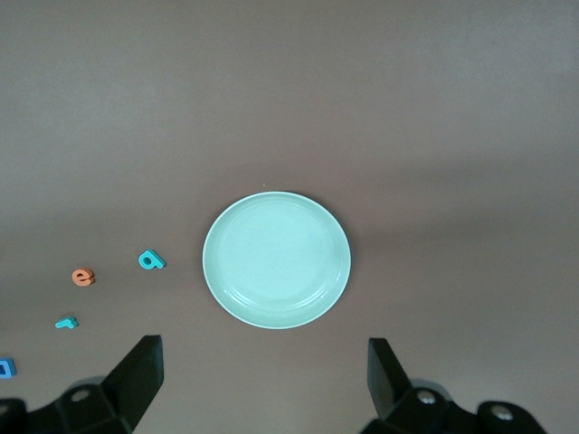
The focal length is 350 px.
- true width of the blue plate: 19.8 centimetres
- the blue plate camera range: 48.7 centimetres
